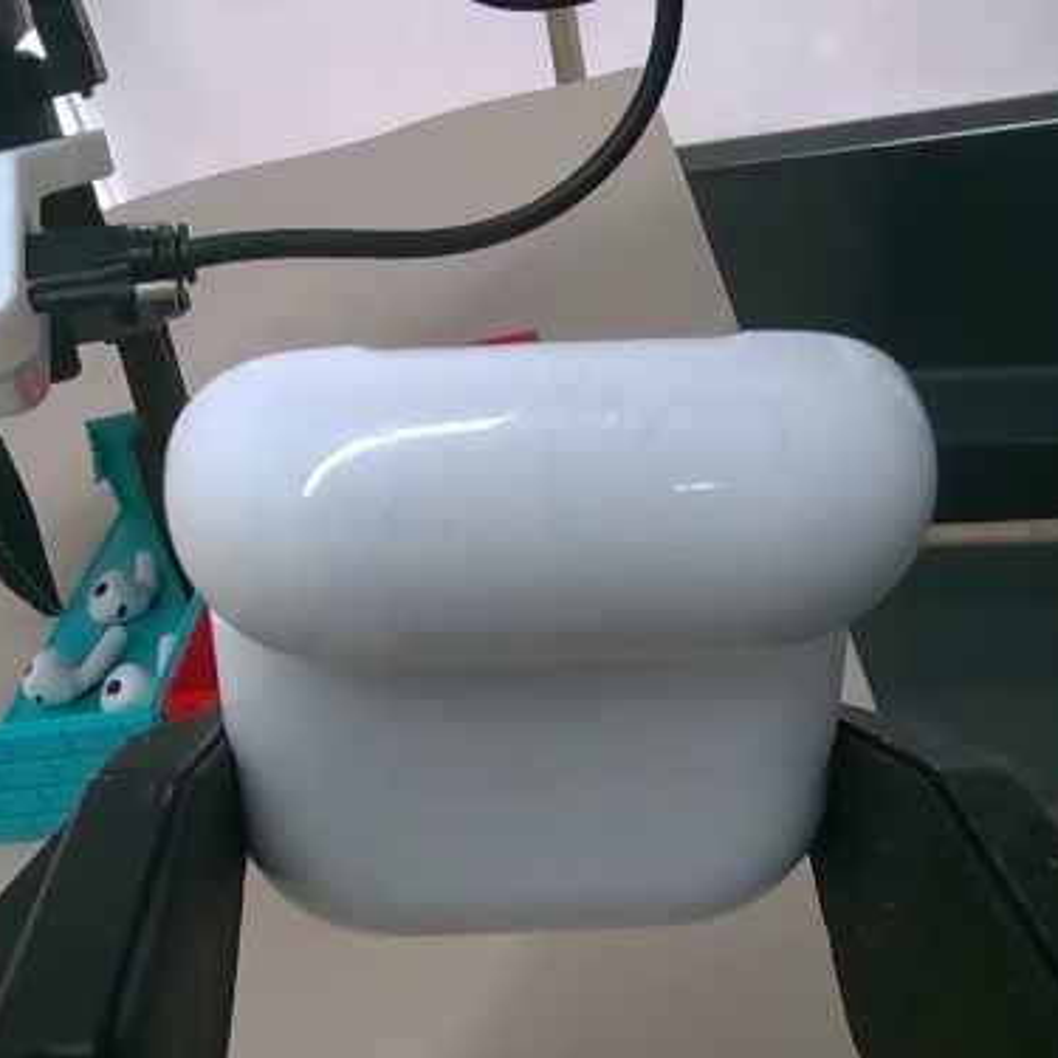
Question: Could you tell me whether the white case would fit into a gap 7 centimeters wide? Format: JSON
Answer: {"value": true}

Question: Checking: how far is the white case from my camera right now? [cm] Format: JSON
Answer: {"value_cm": 7.1}

